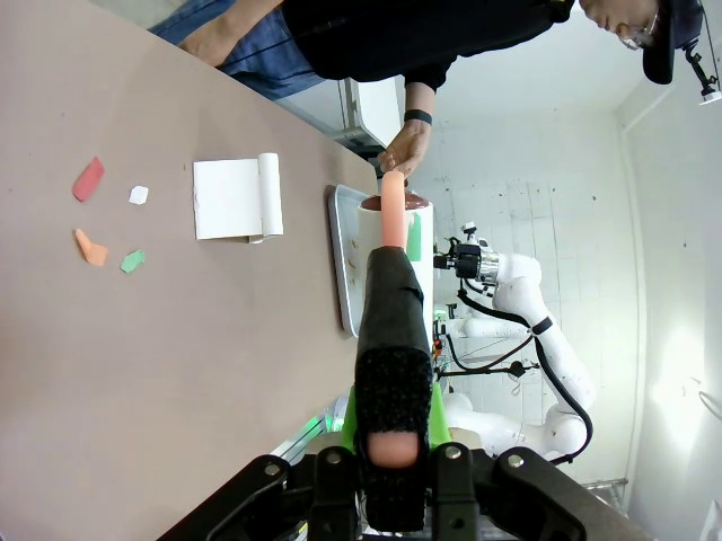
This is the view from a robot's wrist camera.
The surface at [622, 83] lies at roughly 8.4 feet from the camera.
The nearer to the camera, of the table located at [170, 361] and the roller located at [389, 306], is the roller.
Comparing the scraps located at [94, 250] and the surface at [674, 417], the more distant object is the surface at [674, 417].
The straight-line distance between the scraps located at [94, 250] and the roller located at [389, 306] is 1.2 feet.
From the viewpoint of this photo, the surface at [518, 85] is 9.5 feet away.
Comparing the surface at [157, 136] with the surface at [656, 382], the nearer to the camera is the surface at [157, 136].
When the surface at [467, 25] and the surface at [623, 51] are compared by camera distance, the farther is the surface at [623, 51].
Taking depth into account, the surface at [656, 382] and the table located at [170, 361] are 12.5 feet apart.
